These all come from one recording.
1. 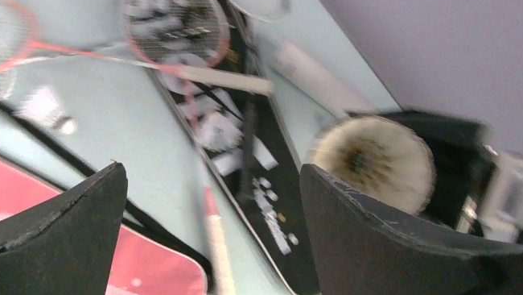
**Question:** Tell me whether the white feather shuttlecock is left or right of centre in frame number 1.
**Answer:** right

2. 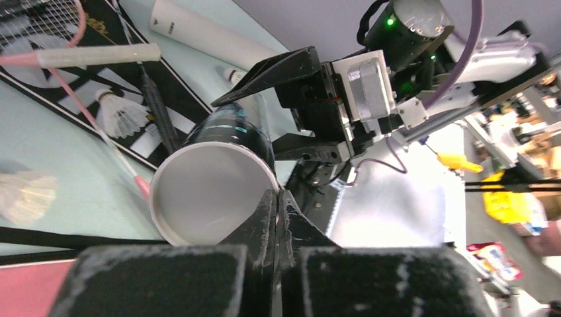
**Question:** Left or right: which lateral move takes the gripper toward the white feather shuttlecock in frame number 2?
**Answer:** left

